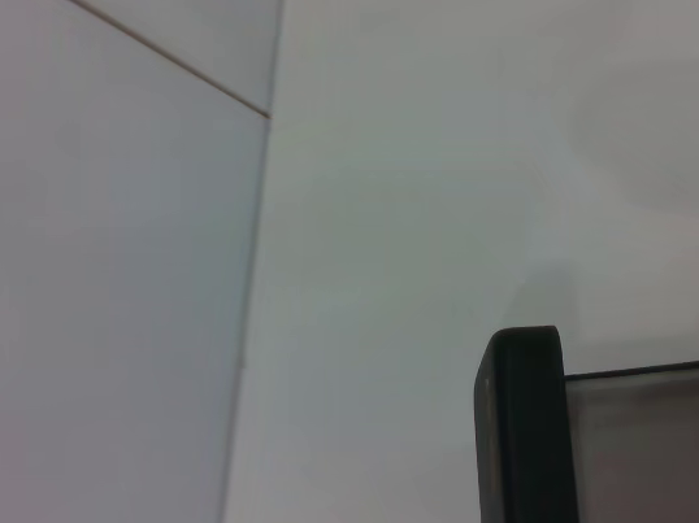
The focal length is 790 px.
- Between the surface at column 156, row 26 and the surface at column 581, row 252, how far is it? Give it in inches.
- Best guess: 8.8 in.
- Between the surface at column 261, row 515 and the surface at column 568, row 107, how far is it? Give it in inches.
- Best guess: 8.9 in.
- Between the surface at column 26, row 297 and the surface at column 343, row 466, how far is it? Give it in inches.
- Best guess: 5.9 in.
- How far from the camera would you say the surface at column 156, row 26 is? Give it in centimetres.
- Roughly 37.8 cm.
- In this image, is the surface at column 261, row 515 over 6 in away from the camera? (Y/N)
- Y
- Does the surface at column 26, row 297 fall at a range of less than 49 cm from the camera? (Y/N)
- Y
